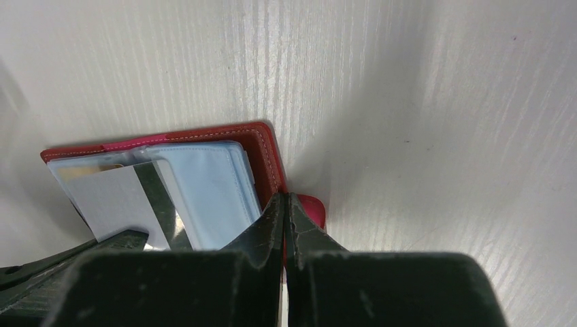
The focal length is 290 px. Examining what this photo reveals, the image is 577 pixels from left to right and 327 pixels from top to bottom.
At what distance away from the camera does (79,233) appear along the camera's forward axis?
0.231 metres

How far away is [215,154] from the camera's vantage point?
14.0 centimetres

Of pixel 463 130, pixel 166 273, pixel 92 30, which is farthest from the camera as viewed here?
pixel 92 30

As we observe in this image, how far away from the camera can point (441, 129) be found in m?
0.116

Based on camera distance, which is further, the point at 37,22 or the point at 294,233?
the point at 37,22

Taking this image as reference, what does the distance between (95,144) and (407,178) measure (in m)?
0.174

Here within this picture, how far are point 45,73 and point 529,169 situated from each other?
0.235 meters

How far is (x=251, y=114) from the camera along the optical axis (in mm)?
136

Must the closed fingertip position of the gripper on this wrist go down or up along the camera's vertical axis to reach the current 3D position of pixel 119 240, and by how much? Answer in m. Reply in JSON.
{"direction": "down", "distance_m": 0.028}

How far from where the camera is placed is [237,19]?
0.381 feet

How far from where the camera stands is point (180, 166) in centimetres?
15.1

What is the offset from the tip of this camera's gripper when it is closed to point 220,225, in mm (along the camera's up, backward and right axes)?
(-17, -13, -35)

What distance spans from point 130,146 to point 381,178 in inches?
5.19

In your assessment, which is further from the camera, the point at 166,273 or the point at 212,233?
the point at 212,233

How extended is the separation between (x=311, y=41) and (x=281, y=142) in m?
0.047

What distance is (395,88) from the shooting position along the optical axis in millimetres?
113

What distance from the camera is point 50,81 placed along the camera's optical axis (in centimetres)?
15.9

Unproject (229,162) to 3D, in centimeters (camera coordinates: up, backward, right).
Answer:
(0.1, -13.9, -2.7)

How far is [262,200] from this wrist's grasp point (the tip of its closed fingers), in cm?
1.2

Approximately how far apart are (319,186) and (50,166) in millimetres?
163

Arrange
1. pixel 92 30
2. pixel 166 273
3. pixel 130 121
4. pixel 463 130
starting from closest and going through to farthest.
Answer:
1. pixel 166 273
2. pixel 463 130
3. pixel 92 30
4. pixel 130 121

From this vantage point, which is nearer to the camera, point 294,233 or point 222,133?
point 294,233

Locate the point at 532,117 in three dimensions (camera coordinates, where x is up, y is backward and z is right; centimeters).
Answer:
(1.7, -10.5, 8.9)

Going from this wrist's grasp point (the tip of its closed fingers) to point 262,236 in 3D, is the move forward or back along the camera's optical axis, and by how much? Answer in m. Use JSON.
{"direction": "back", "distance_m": 0.061}

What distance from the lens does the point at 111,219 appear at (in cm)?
17.5

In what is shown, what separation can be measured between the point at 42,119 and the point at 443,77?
216 mm

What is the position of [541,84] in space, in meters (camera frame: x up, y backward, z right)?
(0.027, -0.100, 0.087)
